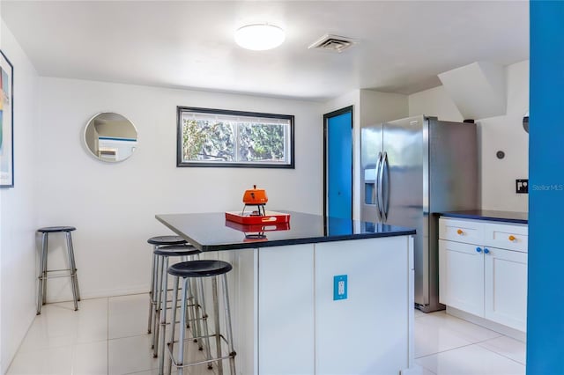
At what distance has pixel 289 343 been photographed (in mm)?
1885

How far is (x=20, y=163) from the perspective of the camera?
9.99ft

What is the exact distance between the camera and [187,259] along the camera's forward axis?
320 cm

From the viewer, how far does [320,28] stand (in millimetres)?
2717

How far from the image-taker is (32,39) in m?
2.90

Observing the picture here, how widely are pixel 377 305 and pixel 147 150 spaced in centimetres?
323

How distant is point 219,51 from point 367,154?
6.59 ft

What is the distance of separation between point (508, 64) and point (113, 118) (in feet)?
13.5

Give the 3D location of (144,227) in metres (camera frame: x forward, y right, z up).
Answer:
(4.28, -1.58, -0.46)

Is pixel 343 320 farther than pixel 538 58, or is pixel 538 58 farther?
pixel 343 320

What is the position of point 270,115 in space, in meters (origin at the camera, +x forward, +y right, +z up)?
(4.94, -0.16, 0.95)

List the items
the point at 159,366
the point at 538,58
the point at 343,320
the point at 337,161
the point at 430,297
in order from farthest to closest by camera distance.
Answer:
the point at 337,161, the point at 430,297, the point at 159,366, the point at 343,320, the point at 538,58

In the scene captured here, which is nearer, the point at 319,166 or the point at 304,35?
the point at 304,35

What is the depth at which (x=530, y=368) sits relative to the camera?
45.6 inches

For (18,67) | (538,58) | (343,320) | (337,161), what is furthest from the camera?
(337,161)

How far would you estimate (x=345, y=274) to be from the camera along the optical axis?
205 cm

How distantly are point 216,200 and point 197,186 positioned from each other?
0.95 ft

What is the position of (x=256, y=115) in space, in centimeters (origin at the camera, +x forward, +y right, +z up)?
(487, -34, 94)

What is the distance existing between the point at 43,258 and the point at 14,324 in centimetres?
110

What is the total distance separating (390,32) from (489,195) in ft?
6.75

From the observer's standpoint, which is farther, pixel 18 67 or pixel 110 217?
pixel 110 217

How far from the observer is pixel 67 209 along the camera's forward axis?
398 centimetres

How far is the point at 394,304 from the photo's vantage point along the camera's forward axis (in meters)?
2.18
